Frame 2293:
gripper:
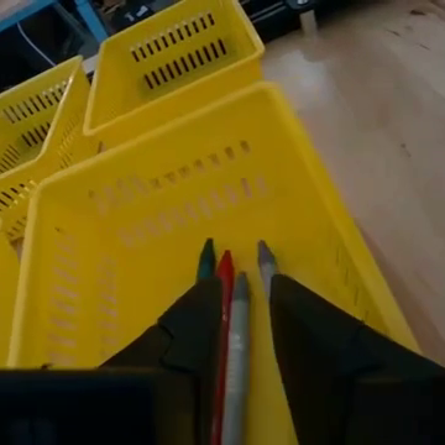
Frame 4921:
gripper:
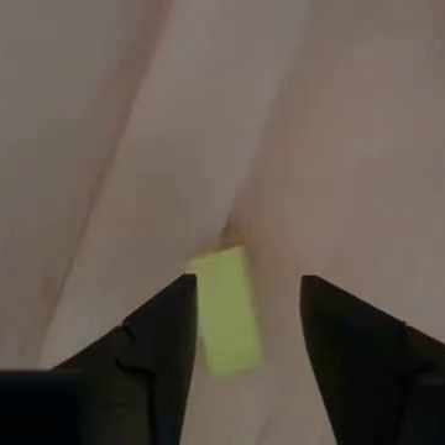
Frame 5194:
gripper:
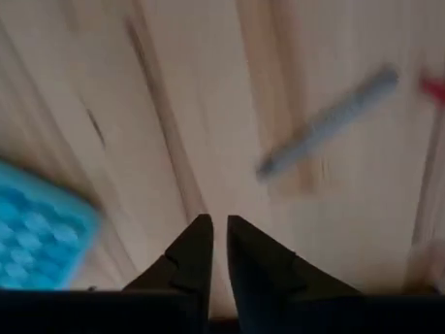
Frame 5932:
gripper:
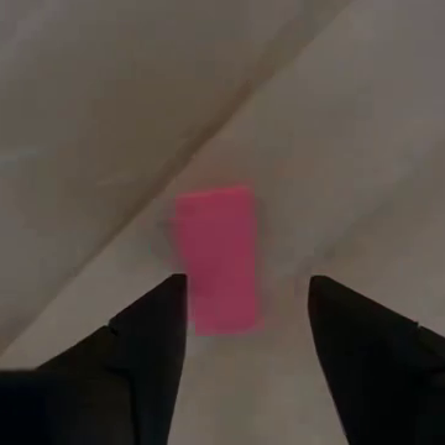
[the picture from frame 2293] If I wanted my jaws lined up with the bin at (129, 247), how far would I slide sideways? 57 mm left.
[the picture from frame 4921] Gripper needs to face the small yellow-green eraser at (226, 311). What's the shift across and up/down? 7 mm left, then 28 mm down.
